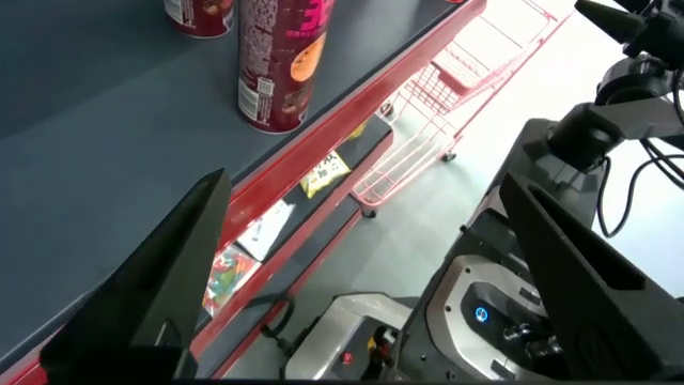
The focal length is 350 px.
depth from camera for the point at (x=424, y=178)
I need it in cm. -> 158.3 centimeters
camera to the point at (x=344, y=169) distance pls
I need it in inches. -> 32.5 inches
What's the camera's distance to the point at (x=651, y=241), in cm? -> 164.8 centimeters
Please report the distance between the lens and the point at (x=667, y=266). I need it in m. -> 1.601 meters
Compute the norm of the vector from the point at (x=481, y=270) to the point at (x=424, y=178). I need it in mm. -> 1189 millimeters
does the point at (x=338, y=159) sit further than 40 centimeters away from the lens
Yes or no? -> yes
